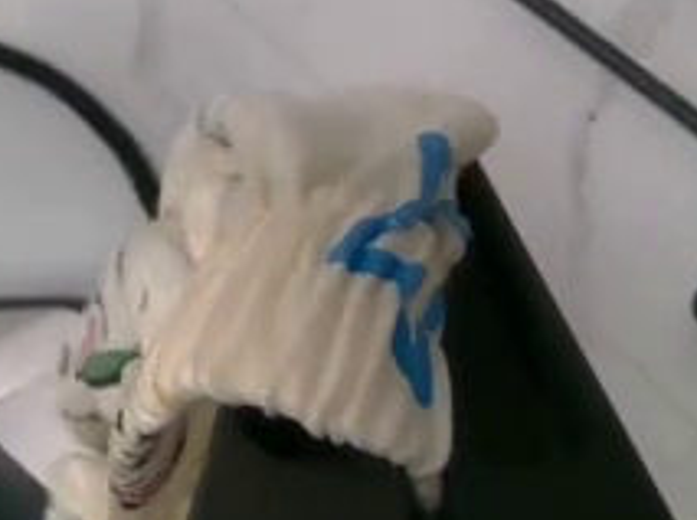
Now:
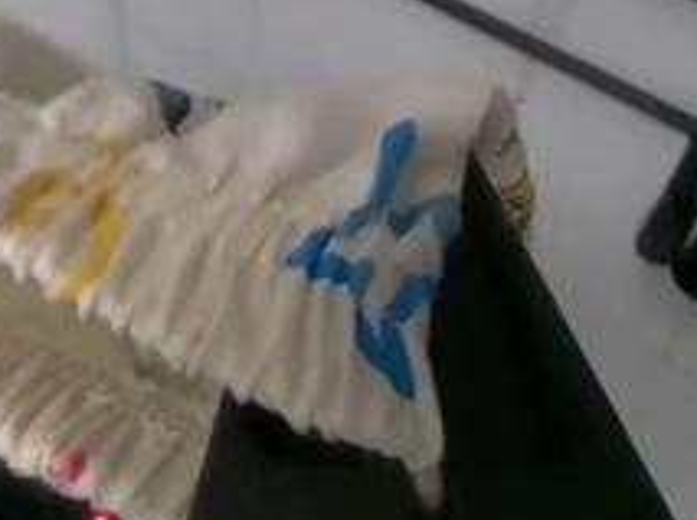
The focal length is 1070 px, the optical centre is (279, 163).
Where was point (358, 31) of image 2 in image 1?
[423, 8]
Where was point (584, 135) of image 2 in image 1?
[655, 171]
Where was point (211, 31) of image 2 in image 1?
out of view
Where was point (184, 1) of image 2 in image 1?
out of view
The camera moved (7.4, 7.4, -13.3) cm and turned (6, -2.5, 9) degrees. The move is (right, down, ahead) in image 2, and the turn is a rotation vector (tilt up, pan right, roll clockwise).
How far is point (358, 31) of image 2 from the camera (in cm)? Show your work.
Same point in image 1: (423, 8)
Lens distortion: small
Corrected for the turn = (423, 8) rotated by (-6, 2.5, -9) degrees = (452, 96)
Shift in x = 452 − 358 = 94 px
Pixels from centre = 452 − 279 = 173 px
Depth = (focal length × move right − pixels from centre × move ahead) / shift = (1070 × 7.4 − 173 × (-13.3)) / 94 = (7918 − (-2300.9)) / 94 = 10218.9 / 94 = 108.7 cm
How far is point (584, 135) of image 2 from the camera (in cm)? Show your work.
Same point in image 1: (655, 171)
Lens distortion: small
Corrected for the turn = (655, 171) rotated by (-6, 2.5, -9) degrees = (715, 220)
Shift in x = 715 − 584 = 131 px
Pixels from centre = 715 − 279 = 436 px
Depth = (focal length × move right − pixels from centre × move ahead) / shift = (1070 × 7.4 − 436 × (-13.3)) / 131 = (7918 − (-5798.8)) / 131 = 13716.8 / 131 = 104.7 cm
